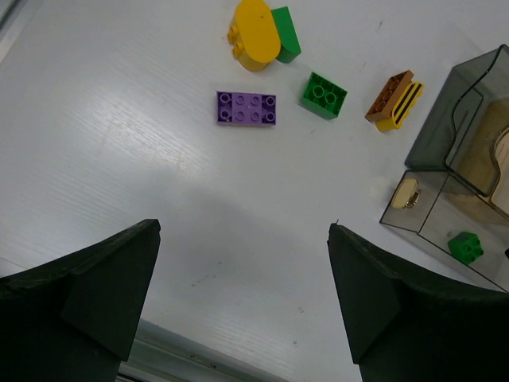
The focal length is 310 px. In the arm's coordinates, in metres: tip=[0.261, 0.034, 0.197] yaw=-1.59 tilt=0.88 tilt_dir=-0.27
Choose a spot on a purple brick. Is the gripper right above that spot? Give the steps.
Purple brick: pixel (248, 109)
Where the gripper would land: (196, 202)
Gap right in the picture ≈ 0.050 m
Gap up in the picture ≈ 0.097 m
Picture right, in the arm's axes = (cos(yaw), sin(yaw)) = (cos(-1.59), sin(-1.59)) = (-0.019, -1.000)
Picture up, in the arm's axes = (-sin(yaw), cos(yaw)) = (1.000, -0.019)
Move = gap right × picture right + gap up × picture up = 0.050 × (-0.019, -1.000) + 0.097 × (1.000, -0.019) = (0.096, -0.052) m
Target = tip + move = (0.261, 0.034) + (0.096, -0.052) = (0.357, -0.018) m
Length of the move = √(0.096² + (-0.052)²) = 0.109 m
Lined up (within 0.02 m)? 0.109 ≥ 0.02, so no
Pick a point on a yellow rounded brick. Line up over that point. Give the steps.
Yellow rounded brick: pixel (253, 29)
Where the gripper would land: (196, 202)
Gap right in the picture ≈ 0.050 m
Gap up in the picture ≈ 0.171 m
Picture right, in the arm's axes = (cos(yaw), sin(yaw)) = (cos(-1.59), sin(-1.59)) = (-0.019, -1.000)
Picture up, in the arm's axes = (-sin(yaw), cos(yaw)) = (1.000, -0.019)
Move = gap right × picture right + gap up × picture up = 0.050 × (-0.019, -1.000) + 0.171 × (1.000, -0.019) = (0.170, -0.053) m
Target = tip + move = (0.261, 0.034) + (0.170, -0.053) = (0.431, -0.019) m
Length of the move = √(0.170² + (-0.053)²) = 0.178 m
Lined up before moving (within 0.02 m)? 0.178 ≥ 0.02, so no
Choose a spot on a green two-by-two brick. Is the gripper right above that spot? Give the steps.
Green two-by-two brick: pixel (290, 47)
Where the gripper would land: (196, 202)
Gap right in the picture ≈ 0.090 m
Gap up in the picture ≈ 0.159 m
Picture right, in the arm's axes = (cos(yaw), sin(yaw)) = (cos(-1.59), sin(-1.59)) = (-0.019, -1.000)
Picture up, in the arm's axes = (-sin(yaw), cos(yaw)) = (1.000, -0.019)
Move = gap right × picture right + gap up × picture up = 0.090 × (-0.019, -1.000) + 0.159 × (1.000, -0.019) = (0.157, -0.093) m
Target = tip + move = (0.261, 0.034) + (0.157, -0.093) = (0.418, -0.059) m
Length of the move = √(0.157² + (-0.093)²) = 0.182 m
Lined up (within 0.02 m)? 0.182 ≥ 0.02, so no
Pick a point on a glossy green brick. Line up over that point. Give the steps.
Glossy green brick: pixel (322, 99)
Where the gripper would land: (196, 202)
Gap right in the picture ≈ 0.134 m
Gap up in the picture ≈ 0.114 m
Picture right, in the arm's axes = (cos(yaw), sin(yaw)) = (cos(-1.59), sin(-1.59)) = (-0.019, -1.000)
Picture up, in the arm's axes = (-sin(yaw), cos(yaw)) = (1.000, -0.019)
Move = gap right × picture right + gap up × picture up = 0.134 × (-0.019, -1.000) + 0.114 × (1.000, -0.019) = (0.111, -0.136) m
Target = tip + move = (0.261, 0.034) + (0.111, -0.136) = (0.372, -0.102) m
Length of the move = √(0.111² + (-0.136)²) = 0.176 m
Lined up before moving (within 0.02 m)? 0.176 ≥ 0.02, so no
